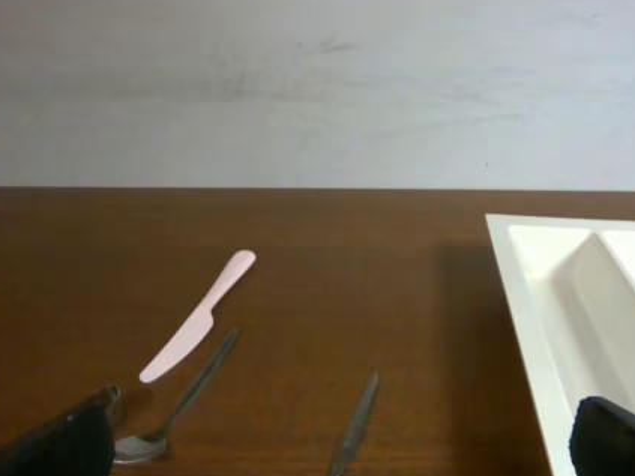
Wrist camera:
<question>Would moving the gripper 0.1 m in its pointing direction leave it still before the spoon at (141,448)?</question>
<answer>yep</answer>
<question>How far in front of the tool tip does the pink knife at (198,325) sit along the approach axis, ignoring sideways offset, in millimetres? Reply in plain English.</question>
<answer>The forward distance from the fingertips along the tool axis to the pink knife at (198,325) is 246 mm.</answer>
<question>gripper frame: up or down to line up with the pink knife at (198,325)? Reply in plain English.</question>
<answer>In the gripper's own frame, the vertical direction toward the pink knife at (198,325) is down.</answer>
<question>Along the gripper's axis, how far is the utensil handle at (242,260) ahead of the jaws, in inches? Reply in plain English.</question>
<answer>Along the gripper's pointing direction, the utensil handle at (242,260) lies ahead of the fingertips by 13.3 in.</answer>
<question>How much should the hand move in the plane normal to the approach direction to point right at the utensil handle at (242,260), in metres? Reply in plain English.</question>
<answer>The sideways and vertical offset from the gripper's axis to the utensil handle at (242,260) is 0.098 m left and 0.136 m down.</answer>
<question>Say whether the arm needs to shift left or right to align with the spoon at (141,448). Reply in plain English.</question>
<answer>In the photo, the spoon at (141,448) is found to the left of the gripper.</answer>
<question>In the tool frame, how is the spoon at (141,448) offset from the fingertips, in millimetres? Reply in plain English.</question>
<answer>Using the gripper's own axes, the move from the fingertips to the spoon at (141,448) is 117 mm left, 152 mm down and 130 mm forward.</answer>
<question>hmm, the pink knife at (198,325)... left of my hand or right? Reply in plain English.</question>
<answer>With the gripper as reference, the pink knife at (198,325) sits to the left.</answer>
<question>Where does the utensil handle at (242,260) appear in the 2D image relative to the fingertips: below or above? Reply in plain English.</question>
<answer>In the 2D image, the utensil handle at (242,260) is above the fingertips.</answer>
